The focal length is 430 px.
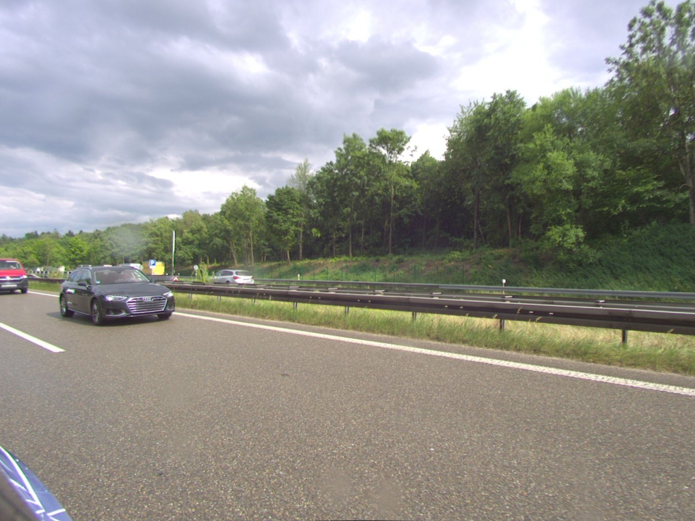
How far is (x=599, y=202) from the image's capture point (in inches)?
1224

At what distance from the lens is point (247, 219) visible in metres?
75.4

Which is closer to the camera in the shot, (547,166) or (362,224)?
(547,166)

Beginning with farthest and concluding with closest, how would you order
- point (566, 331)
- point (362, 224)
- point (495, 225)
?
point (362, 224) > point (495, 225) > point (566, 331)

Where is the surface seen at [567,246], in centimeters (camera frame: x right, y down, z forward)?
(1481, -91, 2862)

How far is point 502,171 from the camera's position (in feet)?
136

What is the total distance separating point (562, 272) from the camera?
30.8m

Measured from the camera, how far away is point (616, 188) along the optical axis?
30390 millimetres

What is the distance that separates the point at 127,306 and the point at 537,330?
10096 mm

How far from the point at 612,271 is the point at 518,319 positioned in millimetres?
26095

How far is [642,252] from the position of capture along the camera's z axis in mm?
28631

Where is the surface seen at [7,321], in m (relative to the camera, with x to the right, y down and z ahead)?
(-9.40, 1.65, 12.42)

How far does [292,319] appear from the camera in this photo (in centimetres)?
1096

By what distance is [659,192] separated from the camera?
3037cm

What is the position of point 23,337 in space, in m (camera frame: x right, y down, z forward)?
(-6.78, 1.58, 9.38)

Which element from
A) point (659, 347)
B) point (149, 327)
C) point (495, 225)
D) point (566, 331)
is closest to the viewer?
point (659, 347)

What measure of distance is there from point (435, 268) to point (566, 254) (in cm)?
1237

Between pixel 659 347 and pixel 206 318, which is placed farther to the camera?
pixel 206 318

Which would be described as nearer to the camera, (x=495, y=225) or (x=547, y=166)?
(x=547, y=166)

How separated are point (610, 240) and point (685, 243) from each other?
455 cm

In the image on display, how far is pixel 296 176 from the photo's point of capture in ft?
262

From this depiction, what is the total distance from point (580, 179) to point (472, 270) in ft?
38.0

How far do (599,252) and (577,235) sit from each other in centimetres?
251
